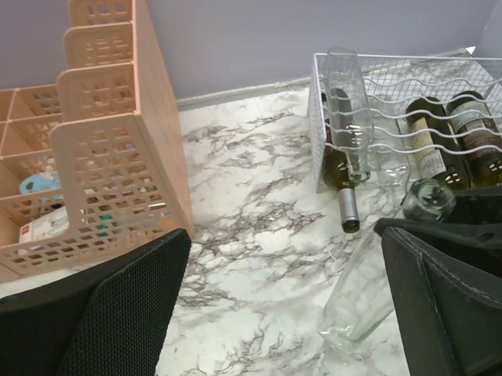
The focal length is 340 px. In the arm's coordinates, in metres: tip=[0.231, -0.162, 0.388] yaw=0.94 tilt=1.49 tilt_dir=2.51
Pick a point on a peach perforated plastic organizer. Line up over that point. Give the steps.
Peach perforated plastic organizer: at (87, 128)
Where the gripper would land: (274, 368)
Gap right in the picture ≈ -0.190 m
Gap up in the picture ≈ 0.167 m
Picture right, in the arm's axes = (cos(yaw), sin(yaw)) = (cos(0.94), sin(0.94)) = (0.590, 0.808)
Picture up, in the arm's axes = (-sin(yaw), cos(yaw)) = (-0.808, 0.590)
Move = gap right × picture right + gap up × picture up = -0.190 × (0.590, 0.808) + 0.167 × (-0.808, 0.590) = (-0.247, -0.055) m
New position = tip + move = (0.231, -0.162) + (-0.247, -0.055) = (-0.016, -0.217) m
Distance to move = √((-0.247)² + (-0.055)²) = 0.253 m
Lined up before moving (within 0.02 m)? 0.253 ≥ 0.02, so no
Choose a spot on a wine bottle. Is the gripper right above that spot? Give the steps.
Wine bottle: at (334, 164)
Where the gripper would land: (274, 368)
Gap right in the picture ≈ 0.086 m
Gap up in the picture ≈ 0.296 m
Picture right, in the arm's axes = (cos(yaw), sin(yaw)) = (cos(0.94), sin(0.94)) = (0.590, 0.808)
Picture up, in the arm's axes = (-sin(yaw), cos(yaw)) = (-0.808, 0.590)
Move = gap right × picture right + gap up × picture up = 0.086 × (0.590, 0.808) + 0.296 × (-0.808, 0.590) = (-0.188, 0.244) m
New position = tip + move = (0.231, -0.162) + (-0.188, 0.244) = (0.043, 0.082) m
Distance to move = √((-0.188)² + 0.244²) = 0.308 m
Lined up (within 0.02 m)? 0.308 ≥ 0.02, so no
